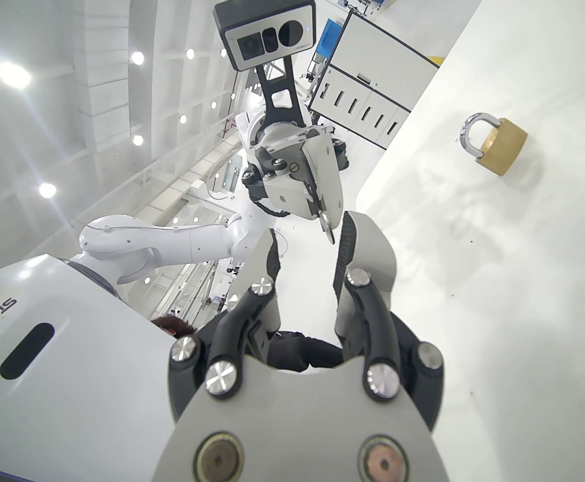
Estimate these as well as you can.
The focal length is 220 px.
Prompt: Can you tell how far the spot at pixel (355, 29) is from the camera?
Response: about 160.0cm

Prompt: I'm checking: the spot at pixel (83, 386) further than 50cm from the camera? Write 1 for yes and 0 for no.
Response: 0

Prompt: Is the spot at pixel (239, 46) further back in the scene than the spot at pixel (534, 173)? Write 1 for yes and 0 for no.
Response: 0

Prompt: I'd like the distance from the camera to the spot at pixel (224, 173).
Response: about 598.5cm

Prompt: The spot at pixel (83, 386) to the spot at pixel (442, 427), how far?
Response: about 40.5cm

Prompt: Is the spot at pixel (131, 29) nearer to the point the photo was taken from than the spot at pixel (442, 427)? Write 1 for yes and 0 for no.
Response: 0

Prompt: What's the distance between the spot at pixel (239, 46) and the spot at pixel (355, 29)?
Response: about 208.4cm

